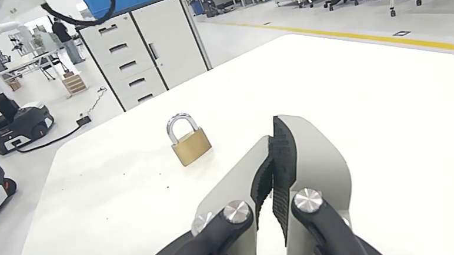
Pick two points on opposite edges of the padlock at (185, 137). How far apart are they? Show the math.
Real span ≈ 4.3 cm
Edges: (172, 145), (201, 128)
Apparent span = √((201 - 172)² + (145 - 128)²) = 34 px
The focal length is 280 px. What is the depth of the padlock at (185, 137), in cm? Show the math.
Depth = focal length · real span / apparent span = 280 · 4.3 / 34 = 35.4 cm
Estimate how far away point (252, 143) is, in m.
0.349
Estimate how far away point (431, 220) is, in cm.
18.9
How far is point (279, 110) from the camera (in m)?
0.397
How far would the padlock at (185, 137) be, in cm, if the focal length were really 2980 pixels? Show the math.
Depth = focal length · real span / apparent span = 2980 · 4.3 / 34 = 376.9 cm
